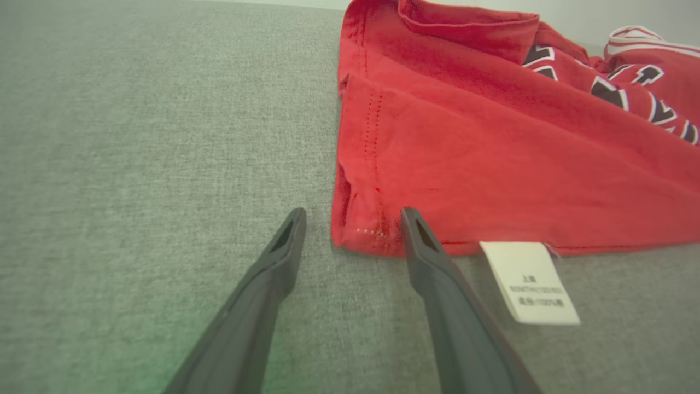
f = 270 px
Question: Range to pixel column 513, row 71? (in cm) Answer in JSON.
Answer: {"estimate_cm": 16.7}

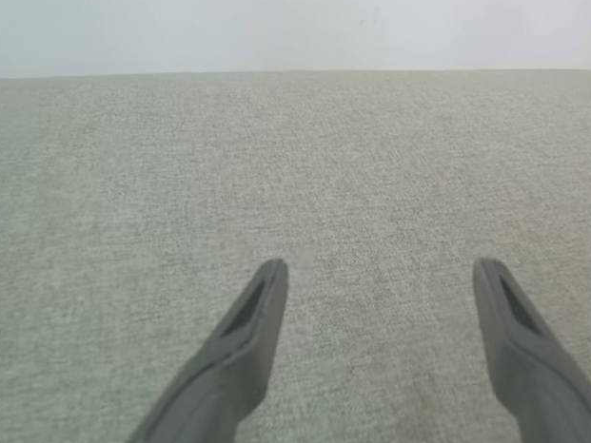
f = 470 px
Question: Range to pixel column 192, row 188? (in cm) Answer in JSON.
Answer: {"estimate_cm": 20.8}

